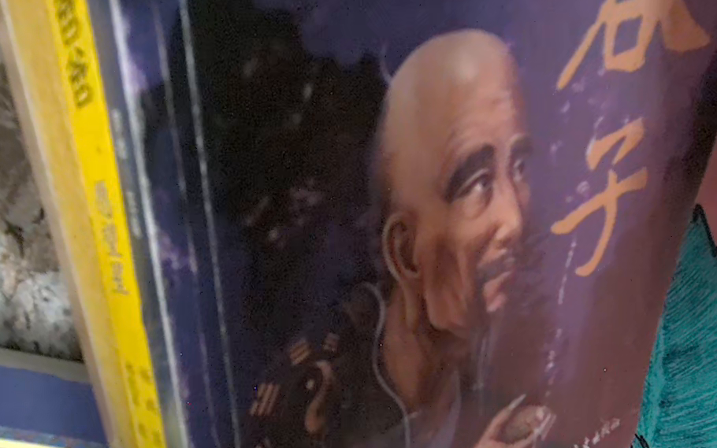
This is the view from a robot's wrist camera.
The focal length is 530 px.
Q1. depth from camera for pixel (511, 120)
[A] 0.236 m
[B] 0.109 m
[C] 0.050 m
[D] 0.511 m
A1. [B] 0.109 m

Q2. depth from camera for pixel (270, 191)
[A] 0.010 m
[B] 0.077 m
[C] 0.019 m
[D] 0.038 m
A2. [B] 0.077 m

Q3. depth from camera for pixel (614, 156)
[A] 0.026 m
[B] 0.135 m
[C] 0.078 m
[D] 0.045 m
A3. [B] 0.135 m

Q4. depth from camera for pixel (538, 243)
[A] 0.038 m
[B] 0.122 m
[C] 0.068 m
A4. [B] 0.122 m

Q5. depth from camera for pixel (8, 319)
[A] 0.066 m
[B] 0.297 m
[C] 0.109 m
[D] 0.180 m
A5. [C] 0.109 m

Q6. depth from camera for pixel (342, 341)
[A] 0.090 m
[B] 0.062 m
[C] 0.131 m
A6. [A] 0.090 m

